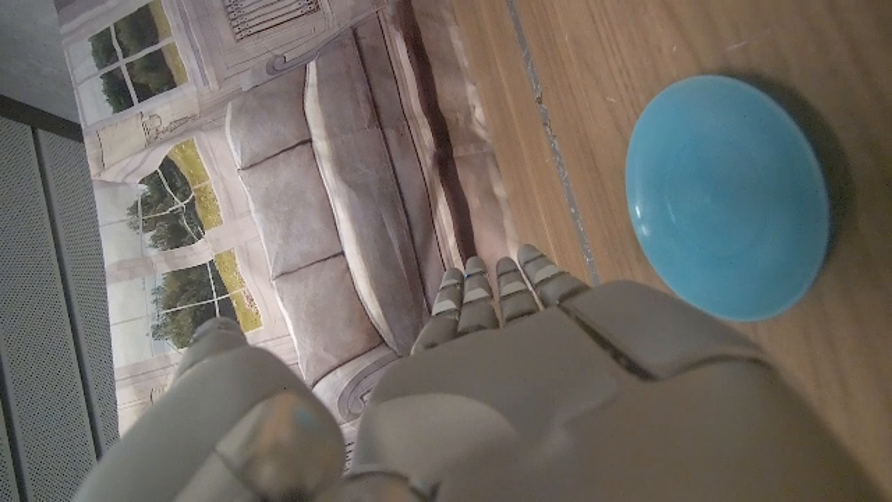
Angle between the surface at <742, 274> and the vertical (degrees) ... 78°
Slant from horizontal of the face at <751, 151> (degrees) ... 12°
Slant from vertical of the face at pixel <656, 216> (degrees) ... 62°
